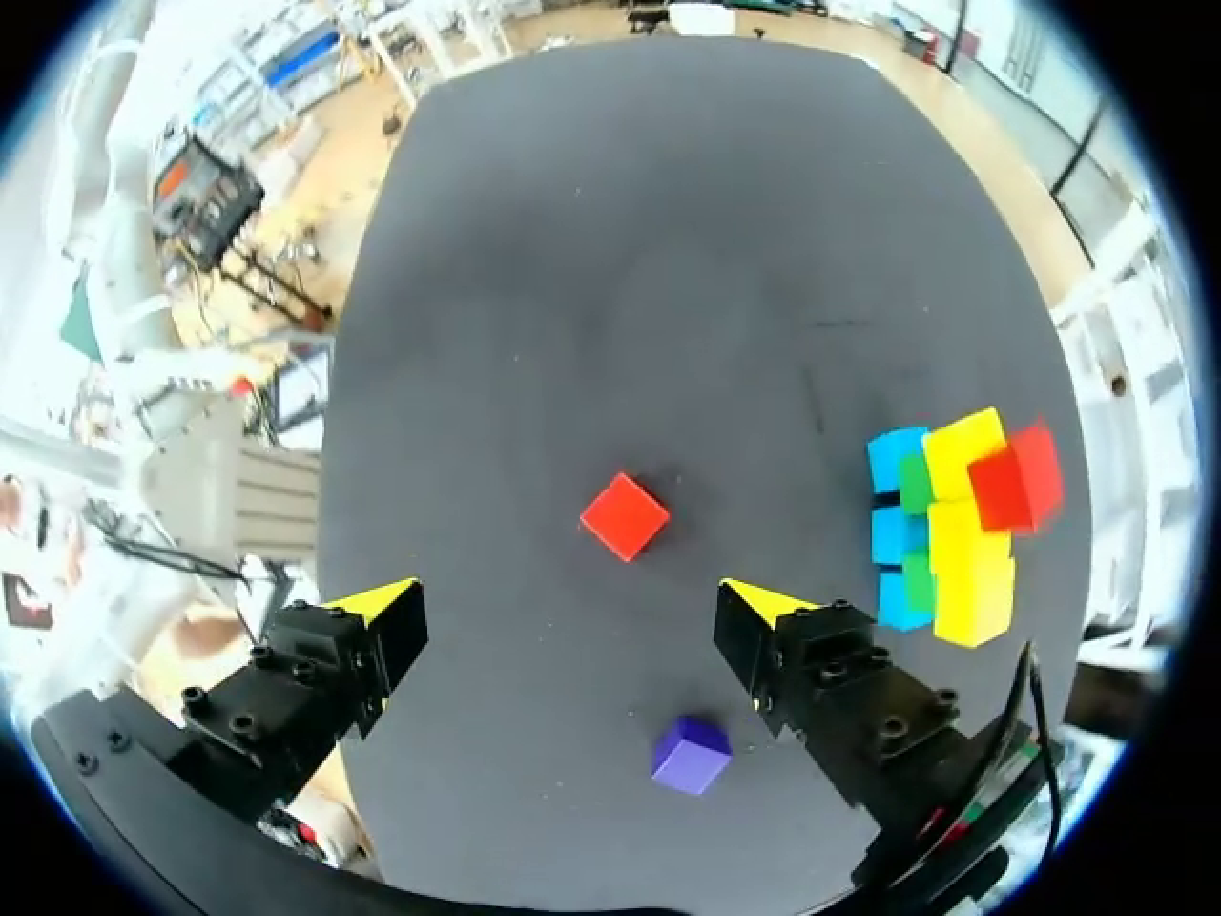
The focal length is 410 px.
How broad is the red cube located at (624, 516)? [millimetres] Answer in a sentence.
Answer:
The width of the red cube located at (624, 516) is 31 mm.
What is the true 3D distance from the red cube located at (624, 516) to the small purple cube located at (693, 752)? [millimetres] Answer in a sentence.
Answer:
The small purple cube located at (693, 752) lies at a distance from the red cube located at (624, 516) of about 122 mm.
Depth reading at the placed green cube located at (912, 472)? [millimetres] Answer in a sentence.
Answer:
The distance between the camera and the placed green cube located at (912, 472) comes out to 147 mm.
